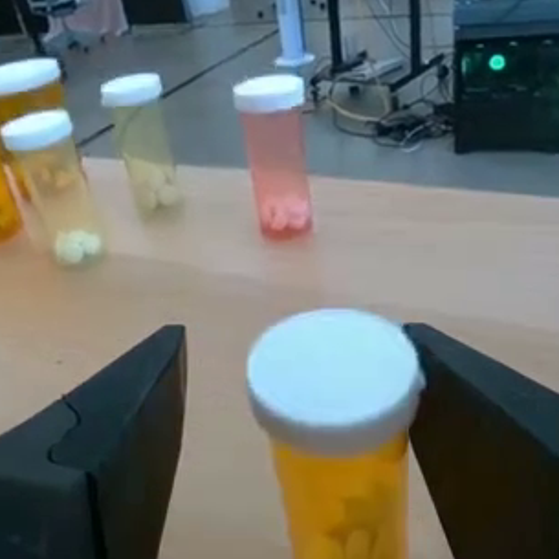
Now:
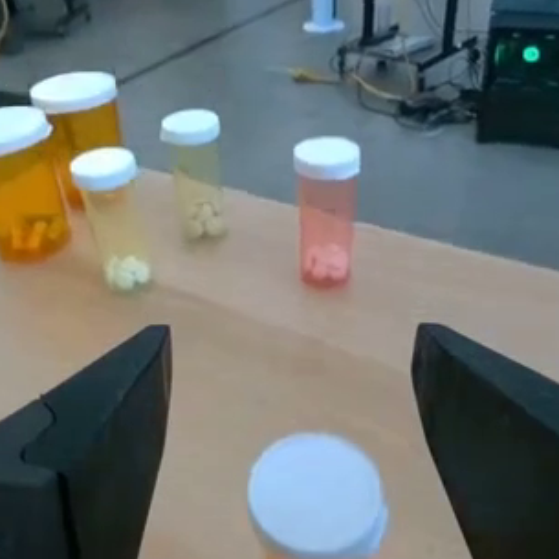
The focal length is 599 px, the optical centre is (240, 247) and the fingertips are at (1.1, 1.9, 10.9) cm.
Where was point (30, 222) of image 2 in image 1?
out of view
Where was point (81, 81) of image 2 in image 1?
[23, 68]
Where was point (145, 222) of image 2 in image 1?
[97, 202]
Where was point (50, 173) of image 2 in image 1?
out of view
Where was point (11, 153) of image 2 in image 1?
out of view
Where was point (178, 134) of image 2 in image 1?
[116, 96]
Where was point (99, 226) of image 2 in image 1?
[45, 206]
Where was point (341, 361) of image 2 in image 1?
[307, 302]
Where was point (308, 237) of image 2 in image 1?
[263, 190]
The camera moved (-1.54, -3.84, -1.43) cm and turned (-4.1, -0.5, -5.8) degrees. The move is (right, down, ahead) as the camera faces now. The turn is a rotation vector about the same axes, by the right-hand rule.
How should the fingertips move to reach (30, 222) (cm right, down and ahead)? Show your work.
Match in image 1: out of view, so can't triangulate
Depth ≈ 29.8 cm
Right of the camera = (x - centre x) * depth / focal length = (30 - 240) * 29.8 / 599 = -10.4 cm
Down from the camera = (y - centre y) * depth / focal length = (222 - 247) * 29.8 / 599 = -1.2 cm
From the fingertips = (right, down, depth) - fingertips = (-10.4, -1.2, 29.8) - (1.1, 1.9, 10.9) = (-11.5, -3.1, 18.9) cm
Between the fingers? no
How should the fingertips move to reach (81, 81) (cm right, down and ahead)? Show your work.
Match in image 1: (23, 68)
Lens distortion: small
Without the rotation = (23, 68) rotated by (4.1, 0.5, 5.8) degrees = (45, -1)
Shift in y = -1 - 81 = -82 px
Pixels from centre = -1 - 247 = -248 px
Depth = (focal length * move down - pixels from centre * move ahead) / shift = (599 * (-3.84) - (-248) * (-1.43)) / (-82) = (-2300.16 - 354.64) / (-82) = -2654.8 / (-82) = 32.4 cm
Right of the camera = (x - centre x) * depth / focal length = (81 - 240) * 32.4 / 599 = -8.6 cm
Down from the camera = (y - centre y) * depth / focal length = (81 - 247) * 32.4 / 599 = -9.0 cm
From the fingertips = (right, down, depth) - fingertips = (-8.6, -9.0, 32.4) - (1.1, 1.9, 10.9) = (-9.7, -10.9, 21.5) cm
Between the fingers? no
